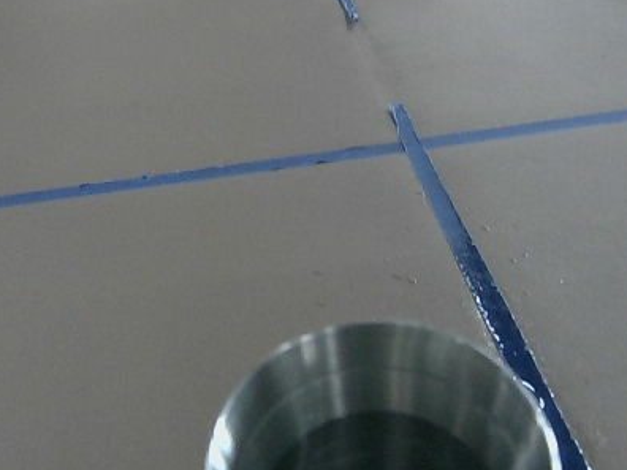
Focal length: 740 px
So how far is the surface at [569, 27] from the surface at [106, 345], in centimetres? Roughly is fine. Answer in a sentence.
The actual distance between the surface at [569, 27] and the surface at [106, 345] is close to 35 cm.

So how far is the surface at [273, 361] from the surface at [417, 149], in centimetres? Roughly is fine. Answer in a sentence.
The actual distance between the surface at [273, 361] and the surface at [417, 149] is close to 27 cm.

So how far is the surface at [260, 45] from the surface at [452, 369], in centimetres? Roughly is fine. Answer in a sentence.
The actual distance between the surface at [260, 45] and the surface at [452, 369] is close to 39 cm.

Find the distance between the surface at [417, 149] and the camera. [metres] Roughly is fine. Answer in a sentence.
The surface at [417, 149] appears at a camera distance of 0.37 m.

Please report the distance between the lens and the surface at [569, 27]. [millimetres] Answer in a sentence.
The camera sees the surface at [569, 27] at a depth of 466 mm.

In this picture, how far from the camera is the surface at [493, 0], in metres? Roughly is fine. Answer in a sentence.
The distance between the lens and the surface at [493, 0] is 0.51 m.

